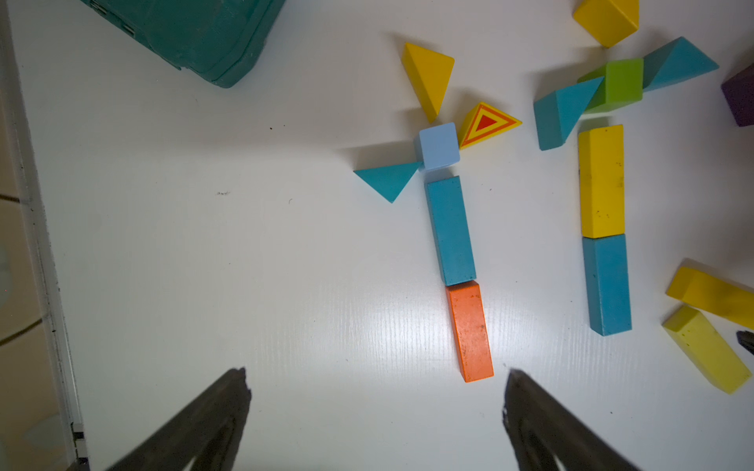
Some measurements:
width across the pale blue cube at pixel column 438, row 144 ... 1.3 inches.
the orange bar at pixel column 468, row 331 span ... 3.6 inches.
gripper opening for the orange bar at pixel column 468, row 331 ... 1.2 inches.
farther from viewpoint the pale blue cube at pixel column 438, row 144 vs the teal stem bar at pixel column 607, row 285 ... The teal stem bar.
